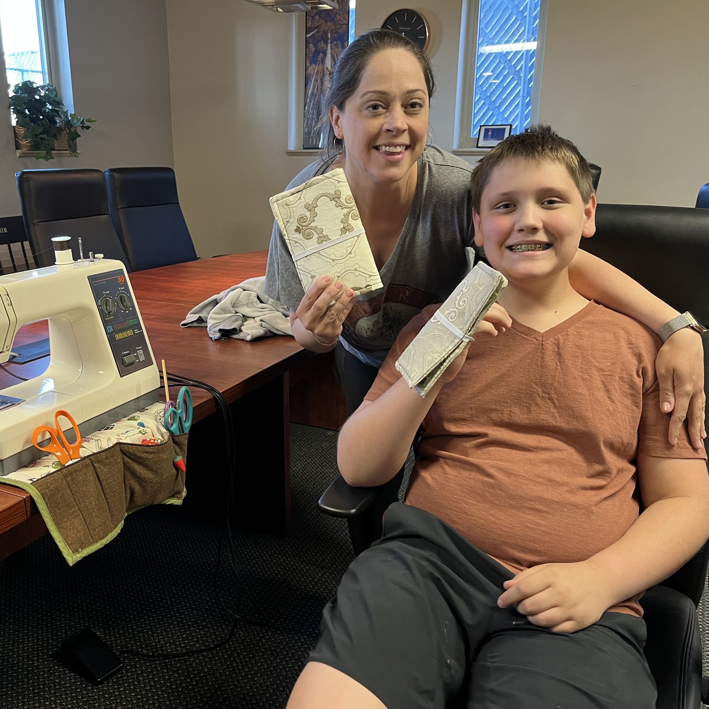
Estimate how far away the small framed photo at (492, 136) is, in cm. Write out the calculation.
Edges: (478, 133), (511, 133)
Actual span across the view ≈ 21.9 cm
Span in the image = 511 − 478 = 33 px
Focal length ≈ 650 px
Depth = focal length × actual span ÷ span in the image = 650 × 21.9 ÷ 33 = 431.4 cm
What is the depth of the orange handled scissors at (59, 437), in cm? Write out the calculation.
Edges: (38, 426), (68, 462)
Actual span across the view ≈ 7.1 cm
Span in the image = √((68 − 38)² + (462 − 426)²) = 47 px
Depth = focal length × actual span ÷ span in the image = 650 × 7.1 ÷ 47 = 98.2 cm
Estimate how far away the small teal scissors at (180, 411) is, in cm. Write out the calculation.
Edges: (182, 386), (181, 434)
Actual span across the view ≈ 8.5 cm
Span in the image = √((182 − 181)² + (434 − 386)²) = 48 px
Depth = focal length × actual span ÷ span in the image = 650 × 8.5 ÷ 48 = 115.1 cm
